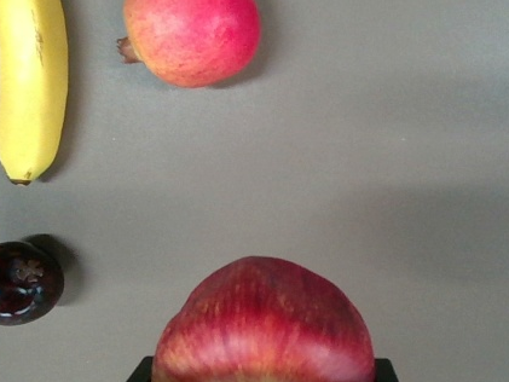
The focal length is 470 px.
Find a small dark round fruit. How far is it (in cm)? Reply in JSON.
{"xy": [16, 279], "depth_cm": 32.2}
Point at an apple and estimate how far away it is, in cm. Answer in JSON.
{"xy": [262, 368], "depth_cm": 12.3}
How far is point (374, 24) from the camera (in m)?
0.315
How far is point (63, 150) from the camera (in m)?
0.347
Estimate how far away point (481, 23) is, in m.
0.312
